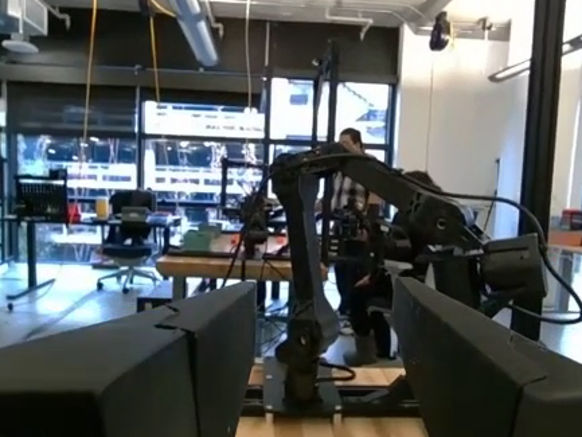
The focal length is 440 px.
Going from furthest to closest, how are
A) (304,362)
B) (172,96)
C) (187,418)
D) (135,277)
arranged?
(172,96), (135,277), (304,362), (187,418)

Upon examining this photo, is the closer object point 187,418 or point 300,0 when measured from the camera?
point 187,418

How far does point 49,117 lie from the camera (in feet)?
14.737

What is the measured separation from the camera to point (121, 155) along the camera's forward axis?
4581mm

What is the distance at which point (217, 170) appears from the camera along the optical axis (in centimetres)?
469.4

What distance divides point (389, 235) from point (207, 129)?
3.077 metres

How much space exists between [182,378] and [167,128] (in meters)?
4.851

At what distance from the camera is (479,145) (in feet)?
15.222

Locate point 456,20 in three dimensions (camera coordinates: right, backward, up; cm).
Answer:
(173.9, -460.7, 208.1)

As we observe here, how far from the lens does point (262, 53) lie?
4709mm

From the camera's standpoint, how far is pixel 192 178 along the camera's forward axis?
4658 millimetres

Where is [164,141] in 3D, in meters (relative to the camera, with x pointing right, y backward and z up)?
(-1.350, -4.627, 0.816)

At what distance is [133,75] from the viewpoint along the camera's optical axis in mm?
4562

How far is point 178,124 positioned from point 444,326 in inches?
190.49

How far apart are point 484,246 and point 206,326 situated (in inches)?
21.17

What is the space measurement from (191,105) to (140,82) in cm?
57.7

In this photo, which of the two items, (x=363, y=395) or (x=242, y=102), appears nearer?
(x=363, y=395)

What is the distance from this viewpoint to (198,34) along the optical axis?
3950 millimetres

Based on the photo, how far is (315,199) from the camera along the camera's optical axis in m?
0.709

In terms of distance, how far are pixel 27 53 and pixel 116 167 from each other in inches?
57.78

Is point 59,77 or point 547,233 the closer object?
point 547,233

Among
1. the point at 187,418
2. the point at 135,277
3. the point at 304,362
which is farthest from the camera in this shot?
the point at 135,277

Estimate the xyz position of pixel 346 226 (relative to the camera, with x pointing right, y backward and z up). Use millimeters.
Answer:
(309, -2470, -46)
